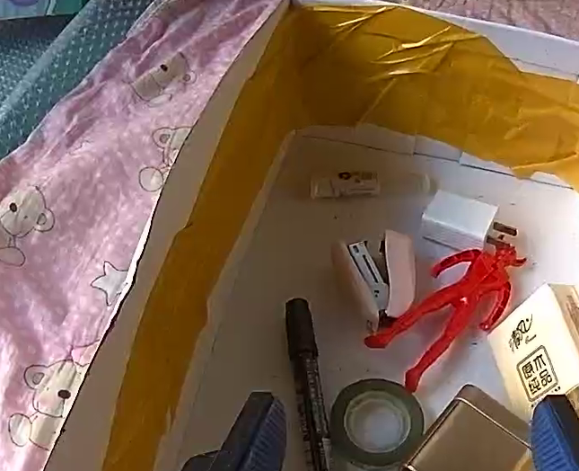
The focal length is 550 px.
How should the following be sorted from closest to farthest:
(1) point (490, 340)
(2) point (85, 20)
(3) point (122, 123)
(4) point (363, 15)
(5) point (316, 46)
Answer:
(1) point (490, 340)
(4) point (363, 15)
(5) point (316, 46)
(3) point (122, 123)
(2) point (85, 20)

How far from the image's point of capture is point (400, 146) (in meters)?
0.388

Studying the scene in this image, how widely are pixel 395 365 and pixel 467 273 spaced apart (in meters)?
0.071

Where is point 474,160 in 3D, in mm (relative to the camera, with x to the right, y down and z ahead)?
(132, -55, 380)

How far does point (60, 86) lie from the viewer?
462 mm

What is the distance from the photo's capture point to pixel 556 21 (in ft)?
1.642

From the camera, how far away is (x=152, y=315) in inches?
9.16

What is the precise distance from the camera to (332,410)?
0.892ft

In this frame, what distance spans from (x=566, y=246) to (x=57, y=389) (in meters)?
0.338

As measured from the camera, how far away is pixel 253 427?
10.5 cm

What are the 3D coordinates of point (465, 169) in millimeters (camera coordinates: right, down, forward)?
(126, -49, 383)

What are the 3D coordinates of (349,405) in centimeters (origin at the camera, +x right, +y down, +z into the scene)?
(2.9, 8.7, 27.3)

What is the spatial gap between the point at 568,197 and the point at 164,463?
1.051 ft

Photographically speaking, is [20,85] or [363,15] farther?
[20,85]

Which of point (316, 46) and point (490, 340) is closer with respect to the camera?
point (490, 340)

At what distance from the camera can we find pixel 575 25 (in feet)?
1.639

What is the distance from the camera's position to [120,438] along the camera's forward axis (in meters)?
0.206

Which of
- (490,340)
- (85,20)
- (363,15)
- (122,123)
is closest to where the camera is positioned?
(490,340)

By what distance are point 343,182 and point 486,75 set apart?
11.9 cm

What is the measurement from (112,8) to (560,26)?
460mm

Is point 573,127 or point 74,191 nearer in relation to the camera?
point 573,127

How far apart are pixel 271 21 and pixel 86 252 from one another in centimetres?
18.4

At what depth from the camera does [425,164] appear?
0.385 m
